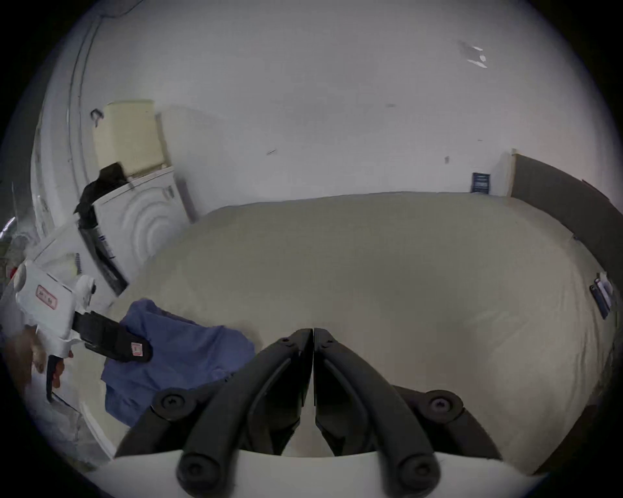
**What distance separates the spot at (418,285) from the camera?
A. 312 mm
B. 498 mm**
A. 312 mm

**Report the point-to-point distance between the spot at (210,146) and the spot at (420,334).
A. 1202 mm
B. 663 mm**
A. 1202 mm

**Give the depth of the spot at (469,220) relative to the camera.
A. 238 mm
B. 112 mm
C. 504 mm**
C. 504 mm

